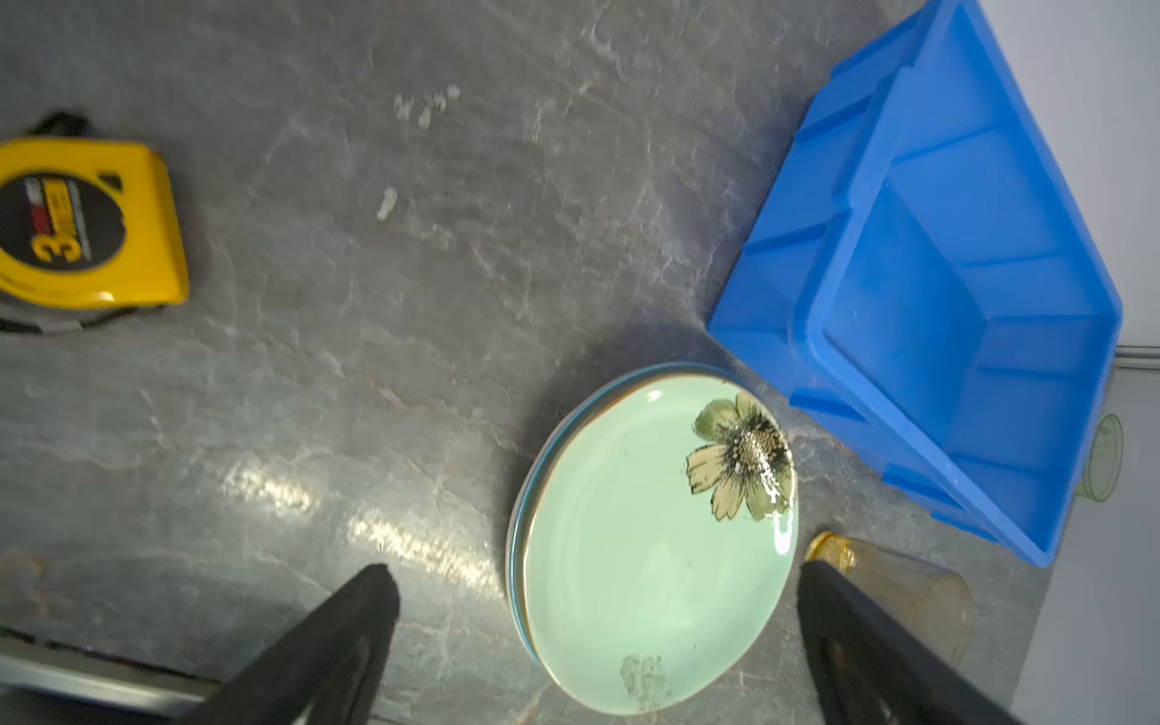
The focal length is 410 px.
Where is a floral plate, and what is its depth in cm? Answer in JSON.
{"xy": [654, 530], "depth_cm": 27.4}
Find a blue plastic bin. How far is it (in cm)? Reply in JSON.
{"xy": [920, 303], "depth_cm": 40.6}
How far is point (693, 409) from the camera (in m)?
0.265
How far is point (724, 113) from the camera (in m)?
0.299
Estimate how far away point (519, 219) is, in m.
0.244
